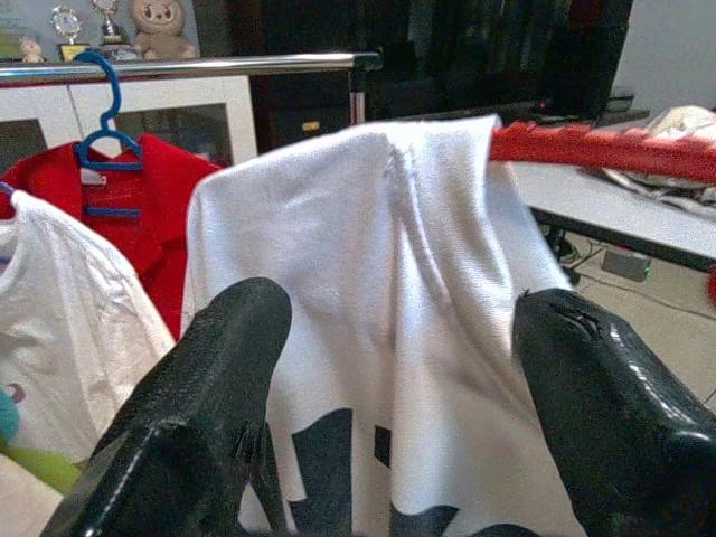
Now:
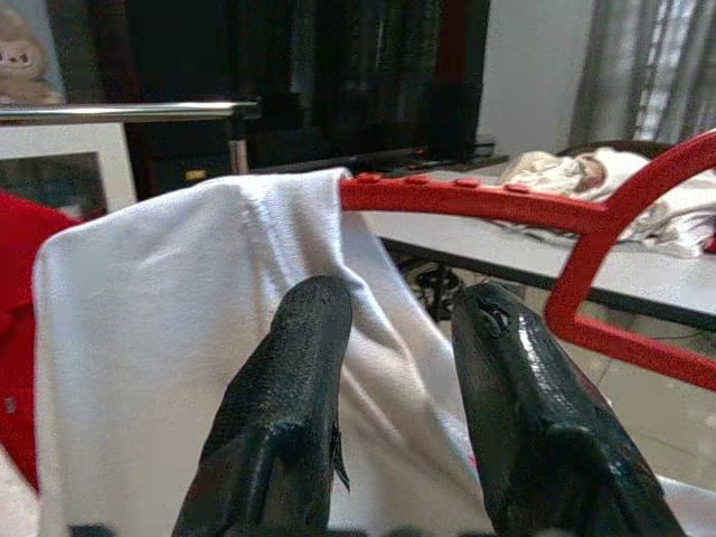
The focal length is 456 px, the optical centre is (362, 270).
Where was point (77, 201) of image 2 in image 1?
[208, 149]
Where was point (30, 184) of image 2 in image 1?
[169, 131]
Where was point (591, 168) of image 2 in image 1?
out of view
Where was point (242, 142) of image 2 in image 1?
[361, 94]
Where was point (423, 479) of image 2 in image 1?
hidden
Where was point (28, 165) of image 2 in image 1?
[167, 114]
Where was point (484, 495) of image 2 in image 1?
on the gripper
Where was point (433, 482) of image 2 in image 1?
hidden
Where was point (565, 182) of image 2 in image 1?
out of view
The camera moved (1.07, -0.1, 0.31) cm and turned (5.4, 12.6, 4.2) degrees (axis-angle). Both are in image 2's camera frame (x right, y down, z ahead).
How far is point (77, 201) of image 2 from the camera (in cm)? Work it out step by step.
Same point in image 1: (208, 149)
Lens distortion: small
Without the rotation = (208, 149) rotated by (-5.4, -12.6, -4.2) degrees = (82, 200)
Disparity in x = 82 − 77 = 5 px, too small to triangulate
Depth by eye ≈ 97.5 cm
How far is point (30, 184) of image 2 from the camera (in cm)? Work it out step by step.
Same point in image 1: (169, 131)
Lens distortion: small
Without the rotation = (169, 131) rotated by (-5.4, -12.6, -4.2) degrees = (33, 182)
Disparity in x = 33 − 30 = 3 px, too small to triangulate
Depth by eye ≈ 89.5 cm
